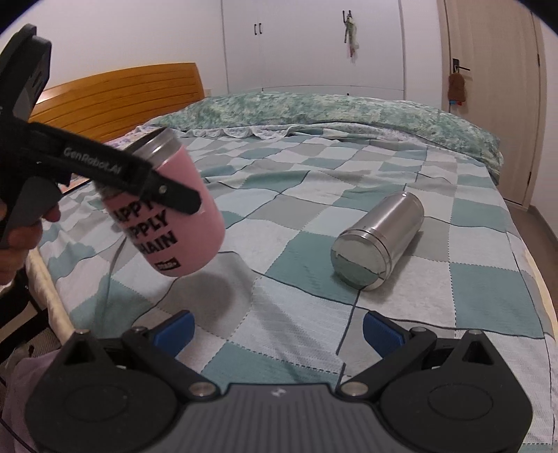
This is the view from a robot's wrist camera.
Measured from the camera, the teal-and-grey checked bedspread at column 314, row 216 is 377 mm away.
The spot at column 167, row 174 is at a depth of 141 mm.
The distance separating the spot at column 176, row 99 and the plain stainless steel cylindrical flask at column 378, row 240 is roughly 2126 mm.
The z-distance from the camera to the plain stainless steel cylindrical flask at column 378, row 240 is 218 mm.
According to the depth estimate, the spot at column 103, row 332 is 205 mm from the camera.
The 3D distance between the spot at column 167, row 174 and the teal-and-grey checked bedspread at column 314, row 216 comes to 264 mm.
